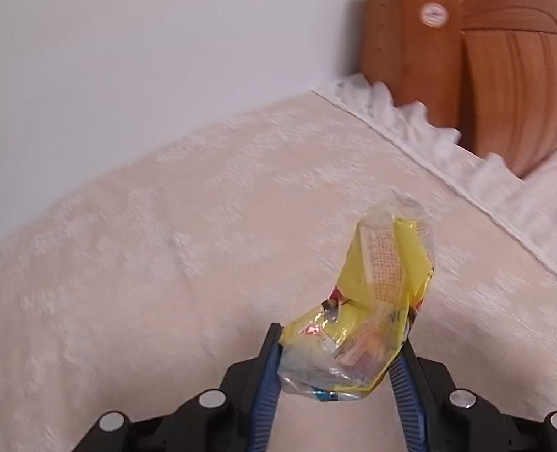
From the viewpoint of this photo, the surface at (334,149) is 38.7 cm away.
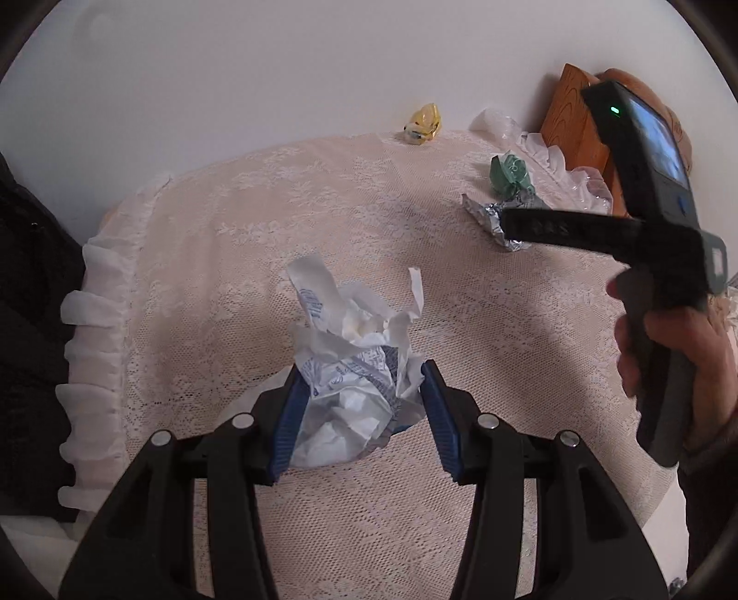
From the viewpoint of this photo, the surface at (522,326) is 20.9 cm away.
